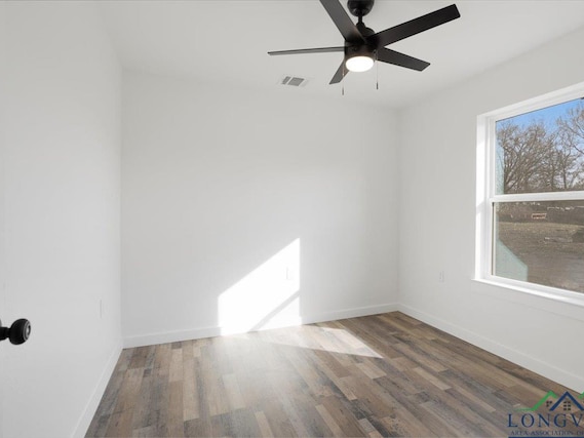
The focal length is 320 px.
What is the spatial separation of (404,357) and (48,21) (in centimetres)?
315

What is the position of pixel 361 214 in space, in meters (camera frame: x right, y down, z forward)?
(0.85, -0.05, 3.86)

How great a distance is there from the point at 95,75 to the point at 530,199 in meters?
3.43

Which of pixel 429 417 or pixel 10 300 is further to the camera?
pixel 429 417

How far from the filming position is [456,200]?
10.6 ft

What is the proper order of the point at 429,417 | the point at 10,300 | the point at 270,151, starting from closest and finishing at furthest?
the point at 10,300 → the point at 429,417 → the point at 270,151

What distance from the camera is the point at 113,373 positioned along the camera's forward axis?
249cm

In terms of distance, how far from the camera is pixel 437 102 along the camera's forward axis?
3.44 m

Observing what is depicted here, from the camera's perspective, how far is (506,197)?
286cm

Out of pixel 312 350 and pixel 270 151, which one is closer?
pixel 312 350

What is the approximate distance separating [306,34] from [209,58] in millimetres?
893

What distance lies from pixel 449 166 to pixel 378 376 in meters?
2.20

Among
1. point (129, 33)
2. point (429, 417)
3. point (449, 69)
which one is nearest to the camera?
point (429, 417)

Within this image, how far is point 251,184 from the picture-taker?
3.38m

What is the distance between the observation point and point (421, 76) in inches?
119

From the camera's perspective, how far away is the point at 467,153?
308cm

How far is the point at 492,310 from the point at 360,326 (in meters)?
1.29

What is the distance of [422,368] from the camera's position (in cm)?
252

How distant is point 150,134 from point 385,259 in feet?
9.81

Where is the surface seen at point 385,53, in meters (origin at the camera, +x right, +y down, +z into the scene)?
(0.61, -1.08, 2.07)

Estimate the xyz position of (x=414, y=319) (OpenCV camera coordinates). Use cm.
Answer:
(144, 118, 371)

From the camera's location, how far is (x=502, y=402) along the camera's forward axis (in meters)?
2.07

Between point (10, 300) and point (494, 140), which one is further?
point (494, 140)
